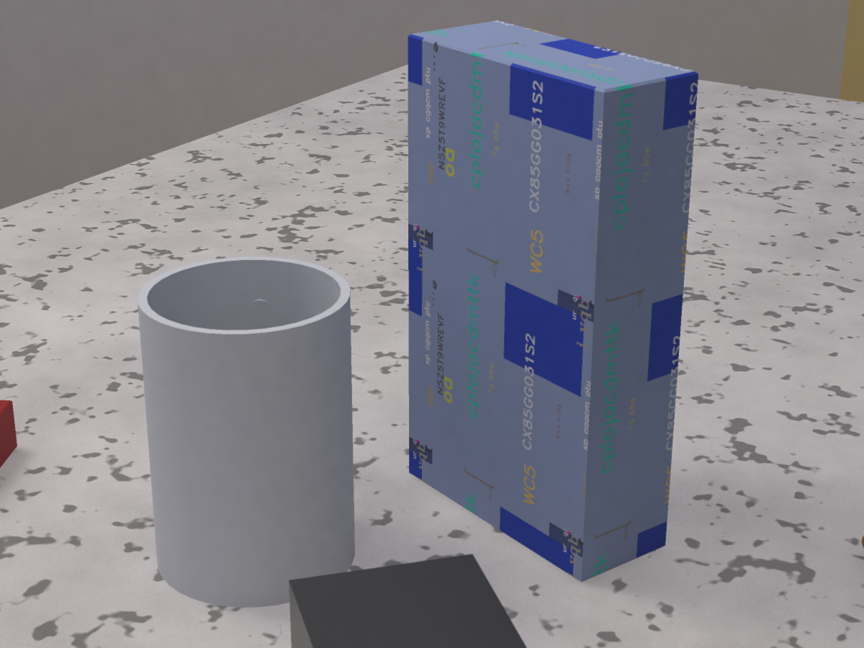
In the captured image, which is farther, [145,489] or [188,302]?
[145,489]

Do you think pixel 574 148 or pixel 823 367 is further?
pixel 823 367

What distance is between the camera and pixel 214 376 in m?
0.469

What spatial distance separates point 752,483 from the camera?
57.8 cm

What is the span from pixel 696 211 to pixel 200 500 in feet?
1.513

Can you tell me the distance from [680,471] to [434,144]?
162mm

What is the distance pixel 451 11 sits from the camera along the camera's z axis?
10.798 feet

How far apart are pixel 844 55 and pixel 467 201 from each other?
8.415 feet

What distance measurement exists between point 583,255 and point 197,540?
15.2cm

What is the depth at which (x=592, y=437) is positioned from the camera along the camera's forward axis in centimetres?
49.3

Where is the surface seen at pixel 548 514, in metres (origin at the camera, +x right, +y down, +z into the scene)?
(0.039, 0.064, 0.519)

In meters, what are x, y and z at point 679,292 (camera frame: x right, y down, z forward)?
(0.079, -0.010, 0.497)

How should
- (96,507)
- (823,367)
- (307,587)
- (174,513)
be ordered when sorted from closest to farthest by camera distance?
(307,587), (174,513), (96,507), (823,367)

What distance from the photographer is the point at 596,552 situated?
0.513m

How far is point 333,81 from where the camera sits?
3357 millimetres

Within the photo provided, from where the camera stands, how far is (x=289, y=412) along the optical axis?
18.78 inches

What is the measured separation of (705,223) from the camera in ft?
2.802

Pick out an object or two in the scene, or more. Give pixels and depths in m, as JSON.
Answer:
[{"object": "mug", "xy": [248, 426], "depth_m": 0.475}]
